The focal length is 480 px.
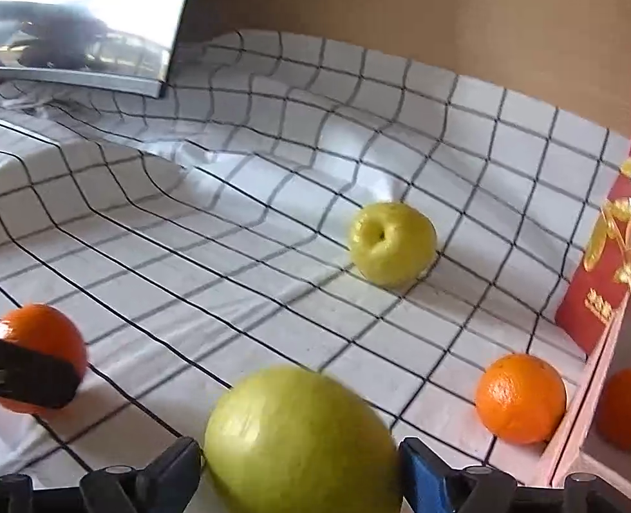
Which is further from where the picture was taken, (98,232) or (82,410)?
(98,232)

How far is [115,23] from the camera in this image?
1.351 ft

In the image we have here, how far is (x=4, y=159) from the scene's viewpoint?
0.339m

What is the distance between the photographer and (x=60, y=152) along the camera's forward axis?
36.9 centimetres

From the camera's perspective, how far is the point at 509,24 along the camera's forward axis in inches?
14.39

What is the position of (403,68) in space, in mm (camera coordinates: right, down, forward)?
(83, -180, 427)

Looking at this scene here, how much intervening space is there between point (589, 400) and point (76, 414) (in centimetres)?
20.6

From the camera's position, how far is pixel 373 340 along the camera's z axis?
276 millimetres

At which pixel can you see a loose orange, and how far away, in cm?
(519, 399), 20.3 cm

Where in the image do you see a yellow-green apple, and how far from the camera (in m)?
(392, 244), 0.314 m

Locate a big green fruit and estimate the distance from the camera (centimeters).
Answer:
(304, 466), 10.2 centimeters

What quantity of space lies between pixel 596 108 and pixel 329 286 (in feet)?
0.899

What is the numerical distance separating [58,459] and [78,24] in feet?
1.558

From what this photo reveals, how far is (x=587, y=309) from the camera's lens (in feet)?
1.054

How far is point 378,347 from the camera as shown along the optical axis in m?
0.269

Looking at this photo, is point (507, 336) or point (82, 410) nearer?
point (82, 410)

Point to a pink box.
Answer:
(587, 434)

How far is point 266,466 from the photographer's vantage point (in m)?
0.103

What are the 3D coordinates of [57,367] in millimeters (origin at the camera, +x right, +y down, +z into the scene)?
(-91, 37, 148)

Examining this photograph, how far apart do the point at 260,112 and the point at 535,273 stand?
11.54 inches

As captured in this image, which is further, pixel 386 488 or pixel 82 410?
pixel 82 410
